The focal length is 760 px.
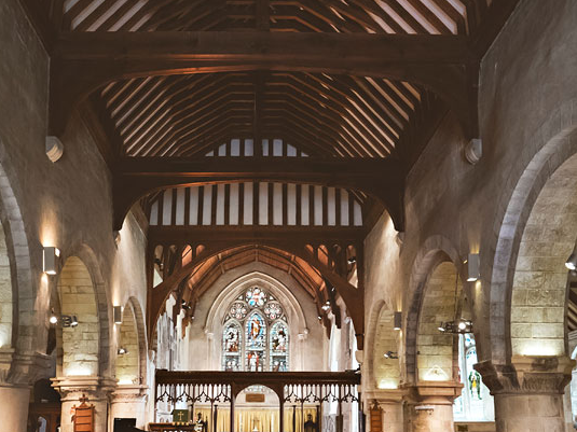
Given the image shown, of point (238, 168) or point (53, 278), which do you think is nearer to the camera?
point (53, 278)

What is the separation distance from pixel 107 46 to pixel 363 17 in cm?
321

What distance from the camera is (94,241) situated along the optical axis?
10.4 meters

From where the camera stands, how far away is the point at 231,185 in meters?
15.4

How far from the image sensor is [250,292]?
87.3ft

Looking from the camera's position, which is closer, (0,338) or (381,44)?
(0,338)

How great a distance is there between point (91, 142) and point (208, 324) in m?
16.1

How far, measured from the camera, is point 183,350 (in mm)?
24496

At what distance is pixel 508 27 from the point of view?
24.5 ft

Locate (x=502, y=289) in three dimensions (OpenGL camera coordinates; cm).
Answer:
(206, -71, -736)

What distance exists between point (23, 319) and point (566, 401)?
34.3 feet

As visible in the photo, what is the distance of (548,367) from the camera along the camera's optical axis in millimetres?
7045

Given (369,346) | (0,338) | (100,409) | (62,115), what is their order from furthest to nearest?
(369,346) > (100,409) > (62,115) > (0,338)

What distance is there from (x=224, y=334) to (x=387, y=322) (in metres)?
13.1

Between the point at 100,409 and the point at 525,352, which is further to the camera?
the point at 100,409

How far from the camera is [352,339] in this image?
19388 millimetres

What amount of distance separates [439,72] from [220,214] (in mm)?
7849

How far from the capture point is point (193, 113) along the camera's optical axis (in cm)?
1280

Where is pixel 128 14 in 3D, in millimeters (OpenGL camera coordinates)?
(-1916, 2414, -9129)

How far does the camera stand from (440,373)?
1151 centimetres

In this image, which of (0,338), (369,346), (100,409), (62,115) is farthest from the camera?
(369,346)

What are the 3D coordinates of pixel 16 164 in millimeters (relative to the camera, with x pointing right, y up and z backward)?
(-2511, 478, -6935)

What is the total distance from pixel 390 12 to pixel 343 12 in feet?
2.20
